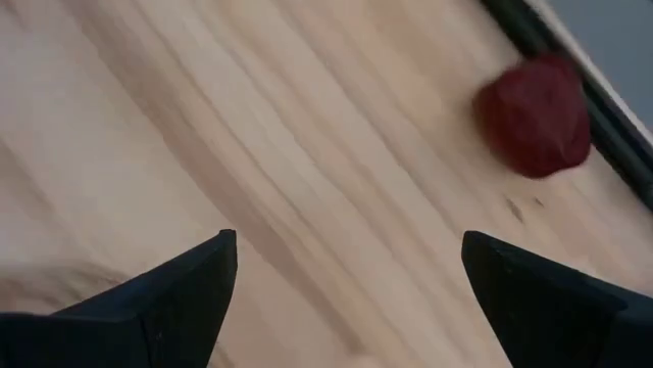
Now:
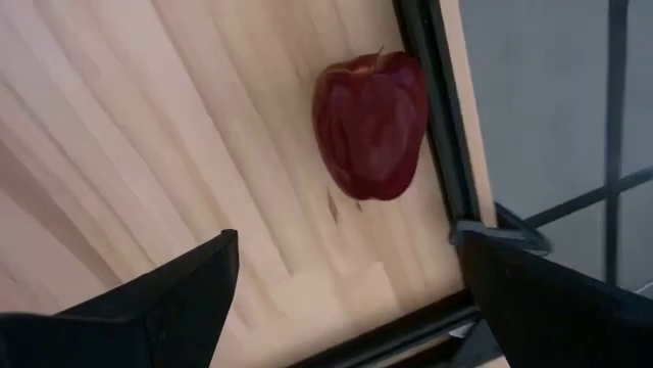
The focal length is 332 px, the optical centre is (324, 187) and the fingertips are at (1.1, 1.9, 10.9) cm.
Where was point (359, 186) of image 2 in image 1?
[544, 156]
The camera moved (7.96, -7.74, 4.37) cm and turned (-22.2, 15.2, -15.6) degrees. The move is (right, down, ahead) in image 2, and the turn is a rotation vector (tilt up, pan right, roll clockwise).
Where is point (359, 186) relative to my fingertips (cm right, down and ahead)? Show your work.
Match in image 1: (544, 156)
Lens distortion: small
Corrected for the turn = (544, 156) rotated by (22.2, -15.2, 15.6) degrees = (463, 78)
Parallax in y = 78 − 186 = -108 px
Pixels from centre = 78 − 187 = -109 px
Depth = (focal length × move down − pixels from centre × move ahead) / parallax = (332 × (-7.74) − (-109) × 4.37) / (-108) = (-2569.68 − (-476.33)) / (-108) = -2093.35 / (-108) = 19.4 cm
Right of the camera = (x − centre x) × depth / focal length = (359 − 324) × 19.4 / 332 = 2.0 cm
Down from the camera = (y − centre y) × depth / focal length = (186 − 187) × 19.4 / 332 = -0.1 cm
Offset = (right, down, depth) − fingertips = (2.0, -0.1, 19.4) − (1.1, 1.9, 10.9) = (0.9, -2.0, 8.5) cm
Between the fingers? no
